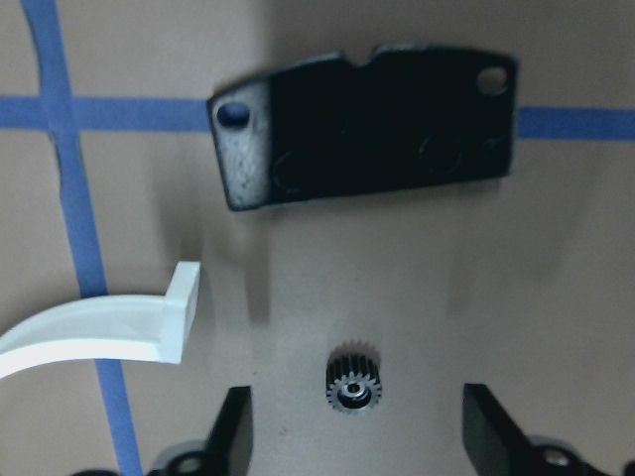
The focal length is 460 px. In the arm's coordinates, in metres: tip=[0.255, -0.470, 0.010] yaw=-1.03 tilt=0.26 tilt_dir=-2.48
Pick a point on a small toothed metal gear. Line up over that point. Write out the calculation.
Small toothed metal gear: at (354, 377)
Where the gripper would land: (351, 377)
Gap right in the image: about 0.001 m
Gap up in the image: about -0.001 m
Image right, in the arm's axes = (cos(yaw), sin(yaw)) = (cos(-1.03), sin(-1.03)) = (0.515, -0.857)
Image up, in the arm's axes = (-sin(yaw), cos(yaw)) = (0.857, 0.515)
Move = gap right * image right + gap up * image up = 0.001 * (0.515, -0.857) + (-0.001) * (0.857, 0.515) = (0.000, -0.001) m
New position = tip + move = (0.255, -0.470) + (0.000, -0.001) = (0.255, -0.471) m
Distance to move = sqrt(0.000^2 + (-0.001)^2) = 0.001 m
Lined up already (within 0.02 m)? 0.001 < 0.02, so yes
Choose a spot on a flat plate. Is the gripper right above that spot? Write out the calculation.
Flat plate: at (362, 123)
Where the gripper would land: (351, 377)
Gap right in the image: about 0.002 m
Gap up in the image: about 0.094 m
Image right, in the arm's axes = (cos(yaw), sin(yaw)) = (cos(-1.03), sin(-1.03)) = (0.515, -0.857)
Image up, in the arm's axes = (-sin(yaw), cos(yaw)) = (0.857, 0.515)
Move = gap right * image right + gap up * image up = 0.002 * (0.515, -0.857) + 0.094 * (0.857, 0.515) = (0.082, 0.047) m
New position = tip + move = (0.255, -0.470) + (0.082, 0.047) = (0.337, -0.423) m
Distance to move = sqrt(0.082^2 + 0.047^2) = 0.095 m
Lined up (within 0.02 m)? 0.095 >= 0.02, so no
